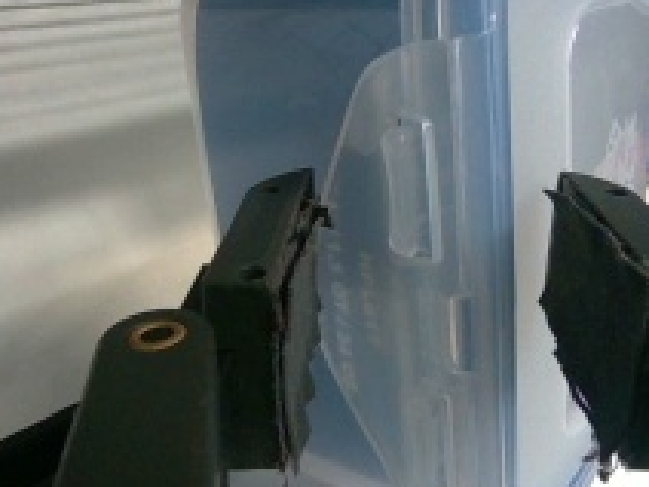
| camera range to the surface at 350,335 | 5.0 inches |
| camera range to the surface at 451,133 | 3.6 inches |
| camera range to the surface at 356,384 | 5.2 inches |
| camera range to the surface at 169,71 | 9.0 inches |
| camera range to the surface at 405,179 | 3.9 inches |
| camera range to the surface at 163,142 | 8.1 inches |
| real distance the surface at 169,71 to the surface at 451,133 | 6.3 inches |
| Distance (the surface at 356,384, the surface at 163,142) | 4.3 inches |
